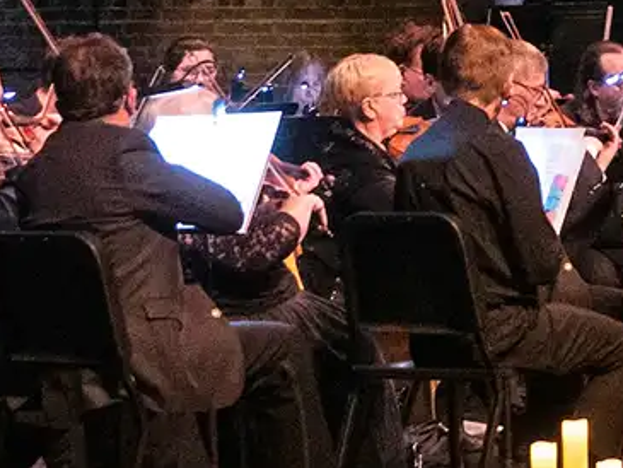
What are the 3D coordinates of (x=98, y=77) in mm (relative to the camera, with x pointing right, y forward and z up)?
(-473, 6210, 347)

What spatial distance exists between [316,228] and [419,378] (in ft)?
3.81

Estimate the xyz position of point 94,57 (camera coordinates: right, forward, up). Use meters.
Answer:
(-0.48, 6.21, 0.39)

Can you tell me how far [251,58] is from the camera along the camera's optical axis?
42.3 feet

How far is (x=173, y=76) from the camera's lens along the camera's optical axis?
950 centimetres

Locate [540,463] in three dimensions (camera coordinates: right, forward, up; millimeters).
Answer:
(350, 4292, -352)

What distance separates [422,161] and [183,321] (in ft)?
2.63

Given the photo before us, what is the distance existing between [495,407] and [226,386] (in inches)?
27.9

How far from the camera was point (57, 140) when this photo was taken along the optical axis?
6248mm

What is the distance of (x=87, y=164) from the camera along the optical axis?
243 inches

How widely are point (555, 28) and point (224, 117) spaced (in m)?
5.89

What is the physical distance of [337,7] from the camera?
1306cm

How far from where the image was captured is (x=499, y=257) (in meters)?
6.50

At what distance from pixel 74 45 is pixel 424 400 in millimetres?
2978

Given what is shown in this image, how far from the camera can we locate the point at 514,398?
8081mm

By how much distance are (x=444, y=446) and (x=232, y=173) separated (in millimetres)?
1792

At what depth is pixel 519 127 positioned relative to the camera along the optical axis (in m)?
7.85

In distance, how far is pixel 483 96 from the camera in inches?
263
